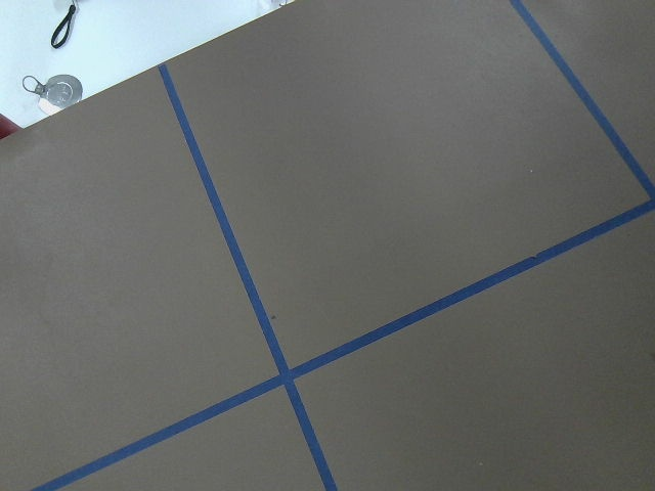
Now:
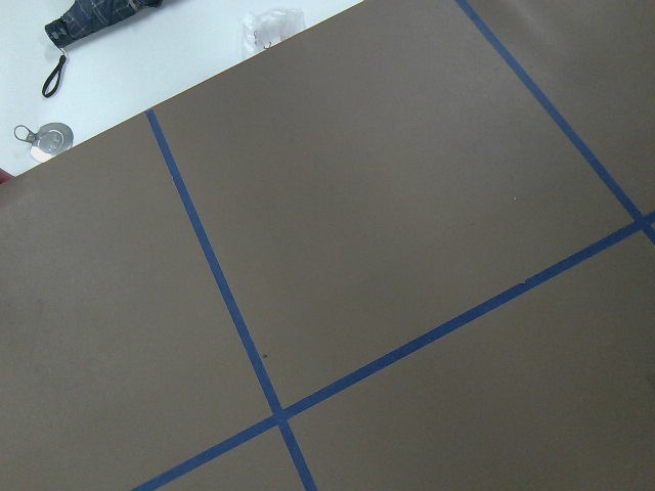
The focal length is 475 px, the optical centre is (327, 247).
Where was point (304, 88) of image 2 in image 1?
[321, 48]
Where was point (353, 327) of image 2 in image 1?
[362, 293]
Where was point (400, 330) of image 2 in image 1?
[409, 298]
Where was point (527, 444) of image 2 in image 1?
[528, 413]
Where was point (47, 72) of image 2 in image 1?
[56, 21]
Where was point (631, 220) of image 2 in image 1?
[648, 198]
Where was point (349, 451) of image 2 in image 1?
[353, 412]
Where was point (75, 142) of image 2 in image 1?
[84, 95]
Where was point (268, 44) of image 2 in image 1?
[284, 1]
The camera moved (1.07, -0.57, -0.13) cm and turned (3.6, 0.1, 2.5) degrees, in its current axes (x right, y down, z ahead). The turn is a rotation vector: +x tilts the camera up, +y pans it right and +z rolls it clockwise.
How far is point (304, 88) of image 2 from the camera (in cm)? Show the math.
Same point in image 1: (321, 48)
Lens distortion: small
Without the rotation = (321, 48) rotated by (-3.6, -0.1, -2.5) degrees = (312, 83)
Parallax in x = 312 - 304 = 8 px, too small to triangulate
Depth ≈ 56.9 cm
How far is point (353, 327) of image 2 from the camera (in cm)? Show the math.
Same point in image 1: (362, 293)
Lens distortion: small
Without the rotation = (362, 293) rotated by (-3.6, -0.1, -2.5) degrees = (364, 322)
Parallax in x = 364 - 353 = 11 px
Pixels from centre = 364 - 327 = 37 px
Depth = (focal length × move right - pixels from centre × move ahead) / parallax = (475 × 1.07 - 37 × (-0.13)) / 11 = (508.25 - (-4.81)) / 11 = 513.06 / 11 = 46.6 cm
